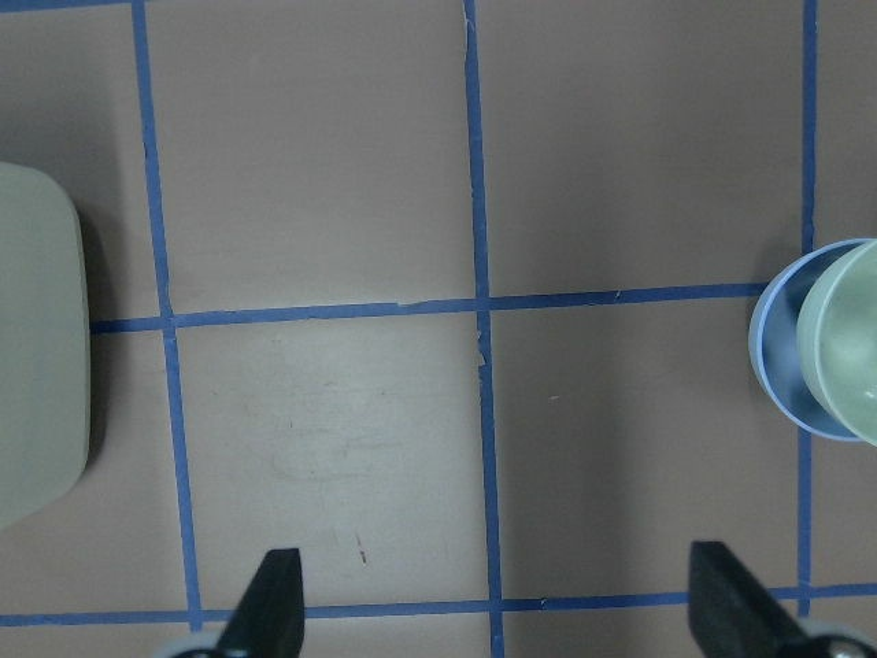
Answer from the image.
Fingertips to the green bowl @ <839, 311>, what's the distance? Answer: Something like 41.2cm.
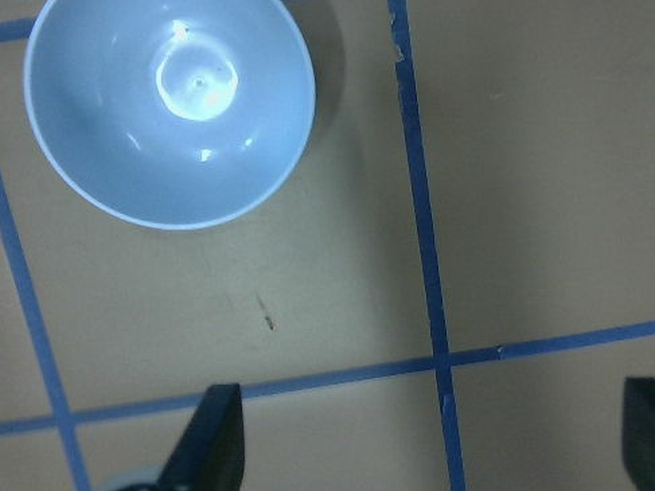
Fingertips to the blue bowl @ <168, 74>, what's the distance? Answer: Something like 25.2cm.
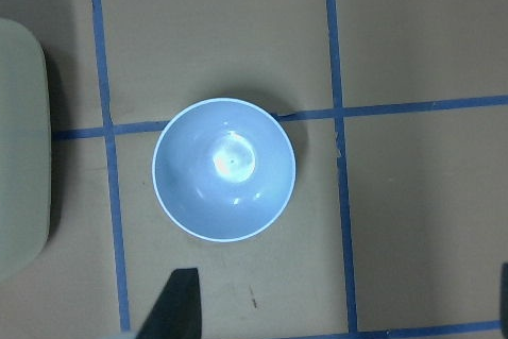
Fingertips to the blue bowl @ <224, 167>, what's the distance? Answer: Something like 37.3cm.
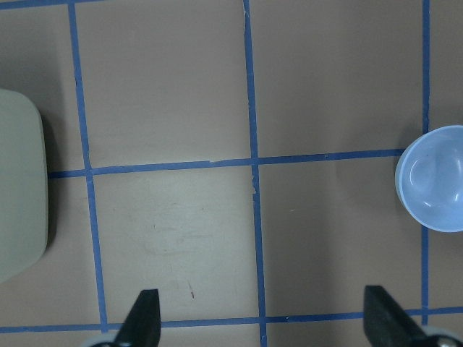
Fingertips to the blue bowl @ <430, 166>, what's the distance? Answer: Something like 41.3cm.
